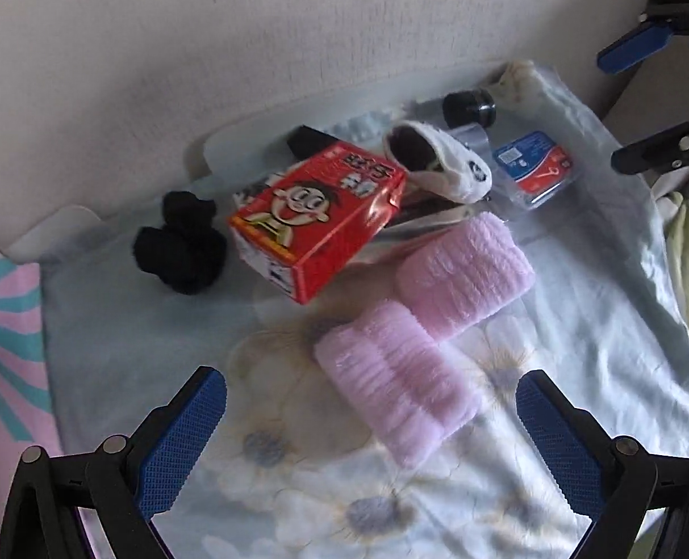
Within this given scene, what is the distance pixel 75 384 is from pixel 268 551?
18.3 cm

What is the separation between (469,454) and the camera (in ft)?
0.586

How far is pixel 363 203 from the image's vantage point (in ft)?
0.609

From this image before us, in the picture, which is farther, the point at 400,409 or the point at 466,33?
the point at 466,33

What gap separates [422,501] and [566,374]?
0.414 ft

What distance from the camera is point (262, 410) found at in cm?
19.5

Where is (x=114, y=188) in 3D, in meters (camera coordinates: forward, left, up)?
(0.243, 0.196, 0.079)

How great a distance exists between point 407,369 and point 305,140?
0.656 feet

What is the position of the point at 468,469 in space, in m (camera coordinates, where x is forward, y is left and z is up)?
(0.175, -0.072, -0.112)

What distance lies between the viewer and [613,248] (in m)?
0.234

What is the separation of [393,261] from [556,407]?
164 millimetres

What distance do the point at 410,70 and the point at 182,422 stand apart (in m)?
0.314

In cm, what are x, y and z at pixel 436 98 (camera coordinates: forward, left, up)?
(30.8, -8.8, 18.2)

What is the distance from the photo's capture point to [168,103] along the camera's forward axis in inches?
8.30

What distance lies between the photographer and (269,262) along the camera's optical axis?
17.7 centimetres

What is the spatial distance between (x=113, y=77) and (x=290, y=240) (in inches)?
6.97

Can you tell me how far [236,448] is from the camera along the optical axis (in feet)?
0.607

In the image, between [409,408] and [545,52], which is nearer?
[409,408]

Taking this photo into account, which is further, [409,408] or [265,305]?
[265,305]

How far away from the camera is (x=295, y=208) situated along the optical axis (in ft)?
0.605

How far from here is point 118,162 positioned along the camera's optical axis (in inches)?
8.95
